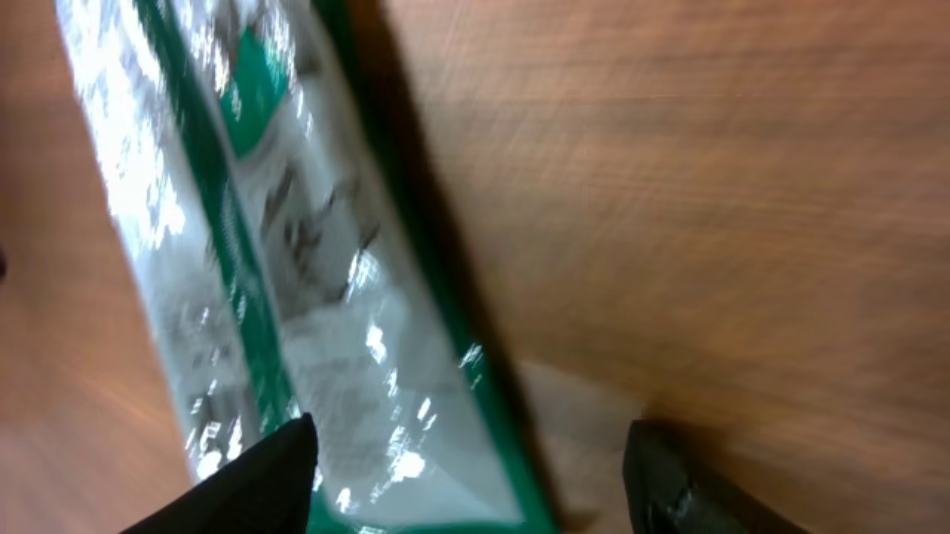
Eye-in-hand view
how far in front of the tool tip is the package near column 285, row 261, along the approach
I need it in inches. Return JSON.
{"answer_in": 1.5}
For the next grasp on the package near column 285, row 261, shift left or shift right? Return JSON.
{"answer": "left"}
